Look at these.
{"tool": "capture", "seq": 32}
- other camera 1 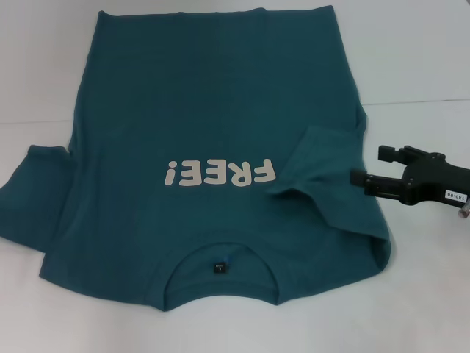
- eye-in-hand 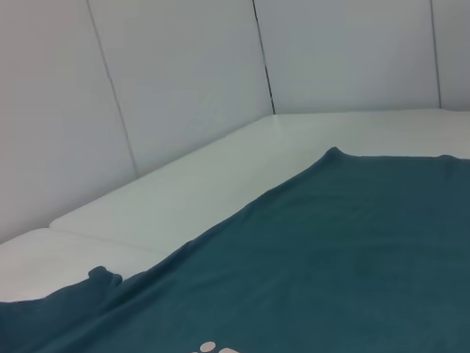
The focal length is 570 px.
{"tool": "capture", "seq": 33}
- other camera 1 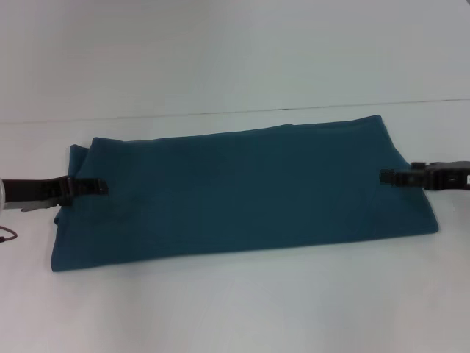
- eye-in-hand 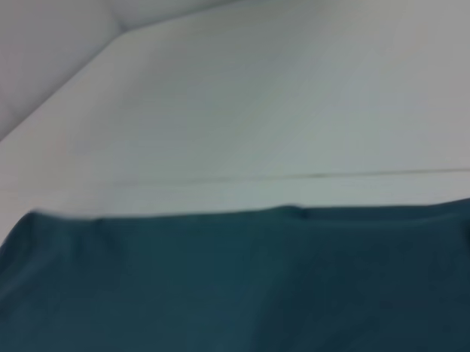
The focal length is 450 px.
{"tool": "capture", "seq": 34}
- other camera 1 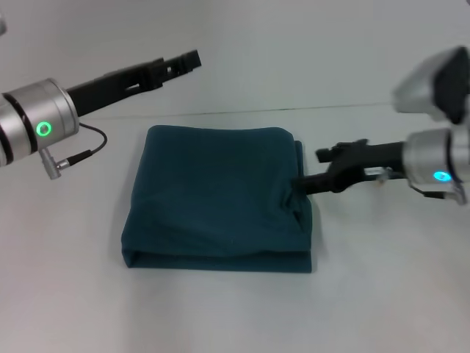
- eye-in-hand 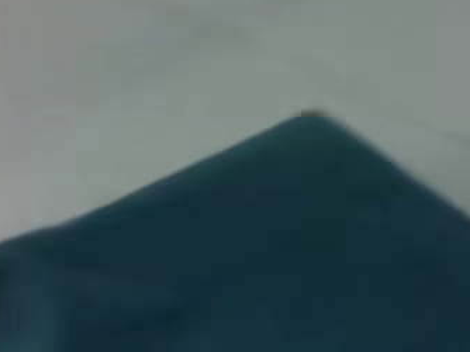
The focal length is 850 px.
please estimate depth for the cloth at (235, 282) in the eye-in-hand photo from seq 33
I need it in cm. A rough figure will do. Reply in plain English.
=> 37 centimetres from the camera.
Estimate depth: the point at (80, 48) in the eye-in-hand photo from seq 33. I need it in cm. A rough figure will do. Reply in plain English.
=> 109 centimetres from the camera.
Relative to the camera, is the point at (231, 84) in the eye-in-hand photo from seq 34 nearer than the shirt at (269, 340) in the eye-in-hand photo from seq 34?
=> No.
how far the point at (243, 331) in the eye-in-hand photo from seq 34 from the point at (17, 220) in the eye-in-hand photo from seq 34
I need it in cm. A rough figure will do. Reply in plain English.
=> ~17 centimetres
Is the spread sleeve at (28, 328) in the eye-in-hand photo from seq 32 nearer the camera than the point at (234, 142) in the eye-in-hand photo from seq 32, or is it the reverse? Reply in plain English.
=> I'd say the spread sleeve at (28, 328) in the eye-in-hand photo from seq 32.
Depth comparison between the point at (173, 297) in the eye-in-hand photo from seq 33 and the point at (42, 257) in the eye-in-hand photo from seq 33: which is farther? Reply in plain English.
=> My answer is the point at (42, 257) in the eye-in-hand photo from seq 33.
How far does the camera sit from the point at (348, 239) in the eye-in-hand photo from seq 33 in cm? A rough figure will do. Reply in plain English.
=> Close to 36 centimetres.
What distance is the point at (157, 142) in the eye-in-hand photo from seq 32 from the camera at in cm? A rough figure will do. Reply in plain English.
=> Roughly 110 centimetres.
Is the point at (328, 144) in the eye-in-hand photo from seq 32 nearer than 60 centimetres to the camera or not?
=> No.
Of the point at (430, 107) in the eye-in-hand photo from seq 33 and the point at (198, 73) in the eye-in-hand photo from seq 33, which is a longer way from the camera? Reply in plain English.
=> The point at (198, 73) in the eye-in-hand photo from seq 33 is farther.
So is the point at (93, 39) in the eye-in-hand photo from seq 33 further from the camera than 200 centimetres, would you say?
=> No.
